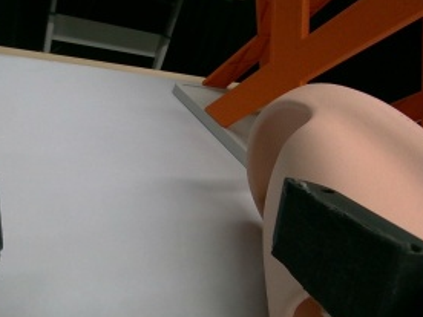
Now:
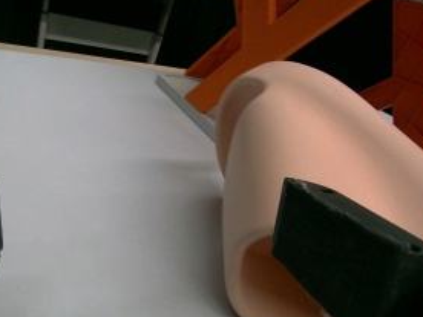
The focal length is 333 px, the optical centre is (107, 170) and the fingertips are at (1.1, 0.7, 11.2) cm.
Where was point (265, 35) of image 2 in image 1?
[298, 50]
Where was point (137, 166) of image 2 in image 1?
[157, 185]
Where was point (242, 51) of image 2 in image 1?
[271, 65]
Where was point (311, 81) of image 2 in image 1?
[362, 108]
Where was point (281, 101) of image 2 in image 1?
[329, 128]
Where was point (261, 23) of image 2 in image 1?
[292, 36]
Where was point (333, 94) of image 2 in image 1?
[386, 120]
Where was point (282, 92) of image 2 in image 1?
[331, 119]
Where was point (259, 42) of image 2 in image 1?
[291, 56]
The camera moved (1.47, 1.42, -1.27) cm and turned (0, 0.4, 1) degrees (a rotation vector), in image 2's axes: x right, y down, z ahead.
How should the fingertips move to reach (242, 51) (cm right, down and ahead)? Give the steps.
In image 1: (271, 65)
Lens distortion: small
With the camera's turn undone = (271, 65) rotated by (0, -0.4, -1) degrees = (266, 63)
Parallax in x = 266 − 242 = 24 px
Pixels from centre = 266 − 107 = 159 px
Depth = (focal length × move right − pixels from centre × move ahead) ÷ parallax = (333 × 1.47 − 159 × (-1.27)) ÷ 24 = (489.51 − (-201.93)) ÷ 24 = 691.44 ÷ 24 = 28.8 cm
Right of the camera ≈ 11.8 cm
Down from the camera ≈ -10.4 cm
Offset = (right, down, depth) − fingertips = (11.8, -10.4, 28.8) − (1.1, 0.7, 11.2) = (10.7, -11.1, 17.6) cm
Between the fingers? no
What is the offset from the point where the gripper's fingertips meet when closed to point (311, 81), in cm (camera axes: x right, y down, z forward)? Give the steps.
In image 1: (362, 108)
Lens distortion: small
With the camera's turn undone = (362, 108) rotated by (0, -0.4, -1) degrees = (357, 104)
Parallax in x = 357 − 311 = 46 px
Pixels from centre = 357 − 107 = 250 px
Depth = (focal length × move right − pixels from centre × move ahead) ÷ parallax = (333 × 1.47 − 250 × (-1.27)) ÷ 46 = (489.51 − (-317.5)) ÷ 46 = 807.01 ÷ 46 = 17.5 cm
Right of the camera = (x − centre x) × depth ÷ focal length = (311 − 107) × 17.5 ÷ 333 = 10.7 cm
Down from the camera = (y − centre y) × depth ÷ focal length = (81 − 170) × 17.5 ÷ 333 = -4.7 cm
Offset = (right, down, depth) − fingertips = (10.7, -4.7, 17.5) − (1.1, 0.7, 11.2) = (9.6, -5.4, 6.3) cm
Between the fingers? no
